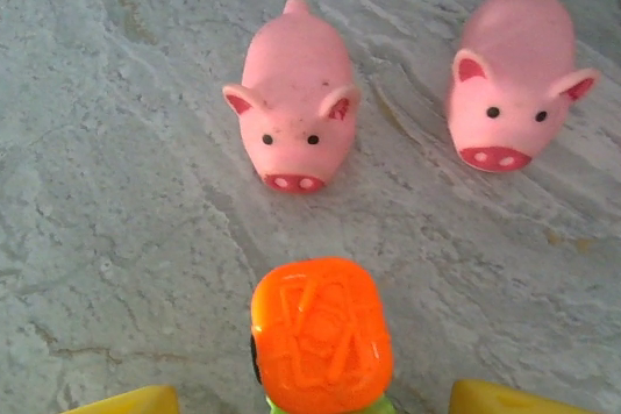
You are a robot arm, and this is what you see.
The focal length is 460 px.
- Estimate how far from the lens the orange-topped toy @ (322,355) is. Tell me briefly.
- Around 3 in.
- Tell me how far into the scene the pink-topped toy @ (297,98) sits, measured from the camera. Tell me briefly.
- Looks like 4 in.
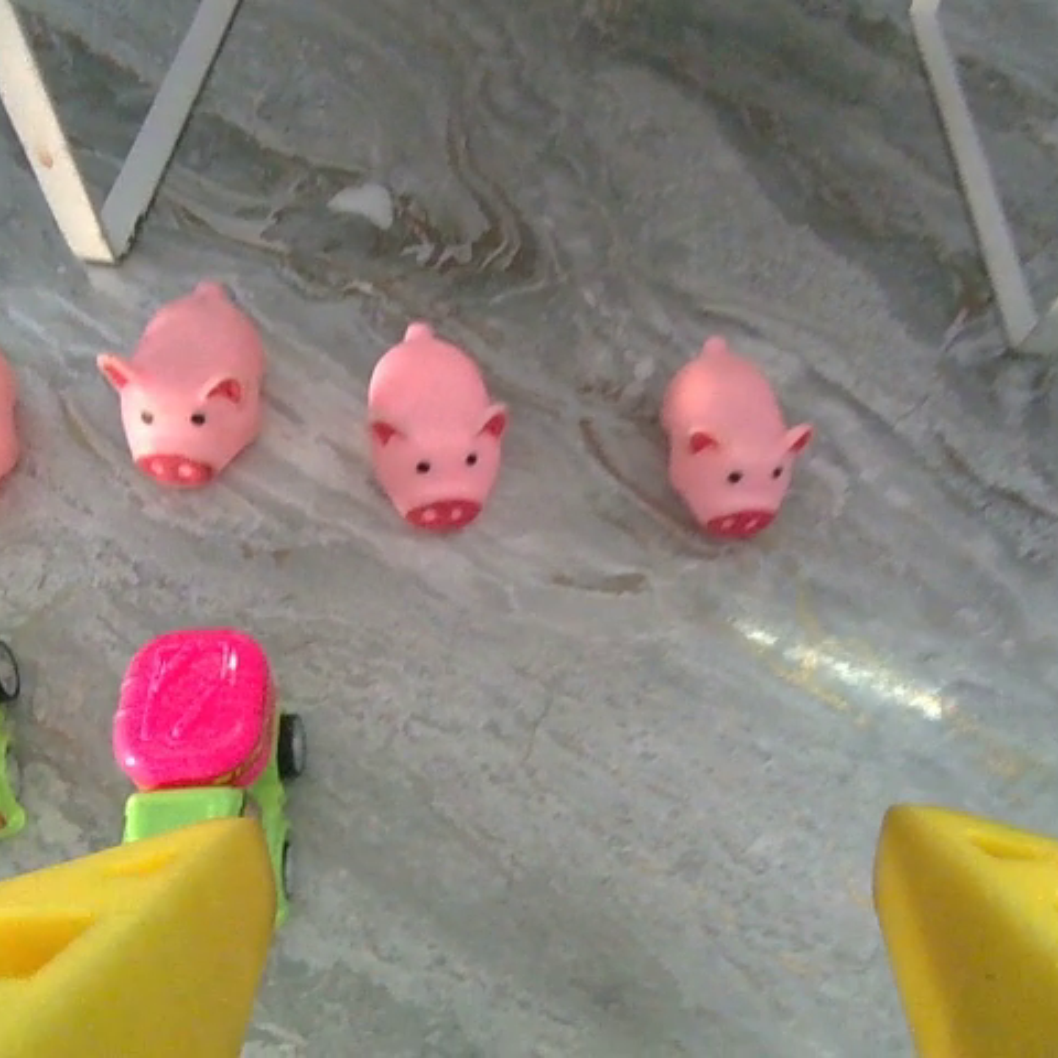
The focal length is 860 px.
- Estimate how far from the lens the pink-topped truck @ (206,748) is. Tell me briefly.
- Around 6 in.
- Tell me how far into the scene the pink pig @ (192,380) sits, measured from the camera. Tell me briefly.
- Looks like 8 in.
